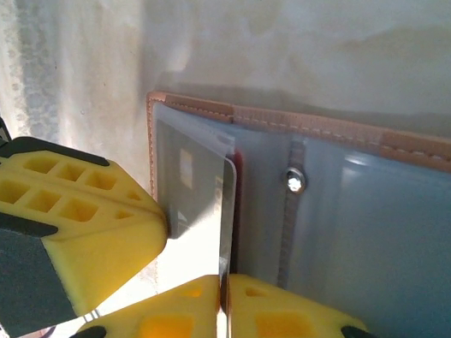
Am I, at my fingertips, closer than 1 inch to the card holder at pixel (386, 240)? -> No.
